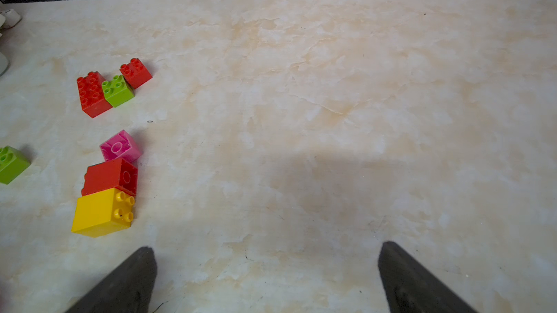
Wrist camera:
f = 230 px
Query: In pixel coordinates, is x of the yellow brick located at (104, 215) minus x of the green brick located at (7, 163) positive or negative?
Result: positive
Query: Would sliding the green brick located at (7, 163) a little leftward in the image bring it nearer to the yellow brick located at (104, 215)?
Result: no
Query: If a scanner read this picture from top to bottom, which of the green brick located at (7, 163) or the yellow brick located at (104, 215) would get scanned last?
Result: the yellow brick
